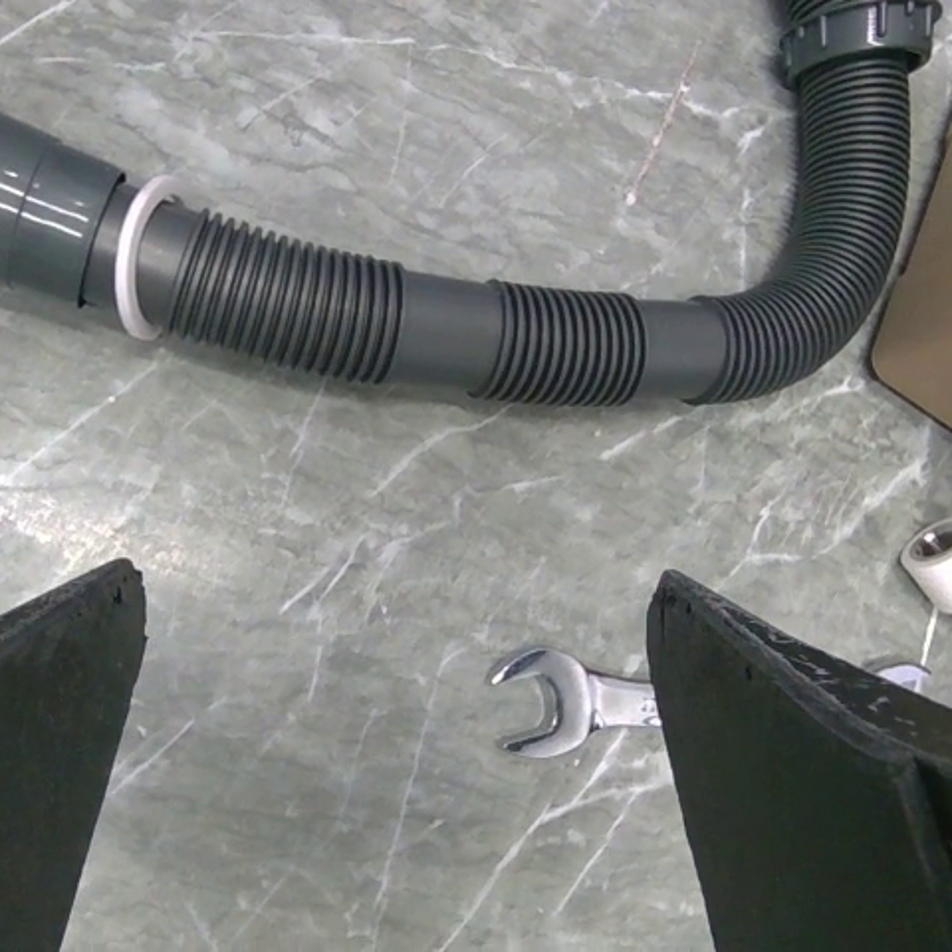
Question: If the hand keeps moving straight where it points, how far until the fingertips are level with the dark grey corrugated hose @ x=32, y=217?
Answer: 14.8 cm along the approach axis.

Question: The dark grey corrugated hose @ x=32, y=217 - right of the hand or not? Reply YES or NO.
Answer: NO.

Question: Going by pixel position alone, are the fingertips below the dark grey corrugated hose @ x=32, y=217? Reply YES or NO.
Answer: YES.

